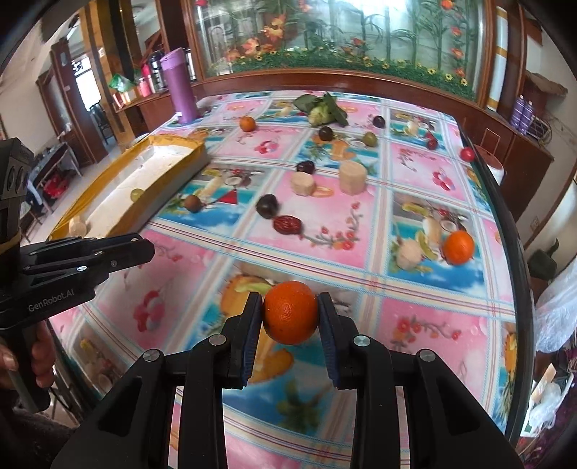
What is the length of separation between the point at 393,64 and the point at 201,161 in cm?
120.9

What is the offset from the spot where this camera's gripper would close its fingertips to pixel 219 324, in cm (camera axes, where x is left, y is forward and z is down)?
(5.9, 4.5, 3.4)

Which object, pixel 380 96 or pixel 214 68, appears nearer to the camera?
pixel 380 96

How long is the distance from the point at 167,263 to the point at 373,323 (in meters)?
0.214

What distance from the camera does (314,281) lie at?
0.634 ft

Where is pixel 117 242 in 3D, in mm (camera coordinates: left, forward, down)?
(140, 145, 2)

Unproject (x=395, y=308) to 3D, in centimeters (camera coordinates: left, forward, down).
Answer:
(-9.3, 16.8, 5.8)

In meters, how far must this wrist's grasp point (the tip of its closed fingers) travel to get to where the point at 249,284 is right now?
0.076

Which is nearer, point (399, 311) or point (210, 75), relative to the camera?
point (399, 311)

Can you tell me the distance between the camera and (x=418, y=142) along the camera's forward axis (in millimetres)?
344

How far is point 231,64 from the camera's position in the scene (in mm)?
1080

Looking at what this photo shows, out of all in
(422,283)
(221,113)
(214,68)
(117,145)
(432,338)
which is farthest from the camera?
(117,145)

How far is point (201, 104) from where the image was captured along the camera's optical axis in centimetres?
57.9

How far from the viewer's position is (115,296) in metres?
0.194

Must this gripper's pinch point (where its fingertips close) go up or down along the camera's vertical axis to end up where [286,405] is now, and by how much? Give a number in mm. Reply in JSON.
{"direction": "down", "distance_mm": 82}

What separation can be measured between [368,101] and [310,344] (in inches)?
20.32

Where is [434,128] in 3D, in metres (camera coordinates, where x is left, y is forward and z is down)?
(-0.321, 0.358, -0.244)

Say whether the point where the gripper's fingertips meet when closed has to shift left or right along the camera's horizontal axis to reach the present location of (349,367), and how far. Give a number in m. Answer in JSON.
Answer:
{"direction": "right", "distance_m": 0.020}

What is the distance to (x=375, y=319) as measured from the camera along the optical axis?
0.165 meters

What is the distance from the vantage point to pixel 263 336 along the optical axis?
0.543ft

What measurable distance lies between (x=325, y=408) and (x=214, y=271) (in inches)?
6.23

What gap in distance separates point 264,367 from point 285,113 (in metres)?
0.493

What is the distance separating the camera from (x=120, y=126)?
5.219 feet

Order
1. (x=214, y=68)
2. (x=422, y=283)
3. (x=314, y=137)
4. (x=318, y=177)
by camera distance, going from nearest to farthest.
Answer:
(x=422, y=283)
(x=318, y=177)
(x=314, y=137)
(x=214, y=68)

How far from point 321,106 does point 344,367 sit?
1.407 ft

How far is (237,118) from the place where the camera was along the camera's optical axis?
0.463m

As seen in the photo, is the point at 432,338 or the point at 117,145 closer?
the point at 432,338
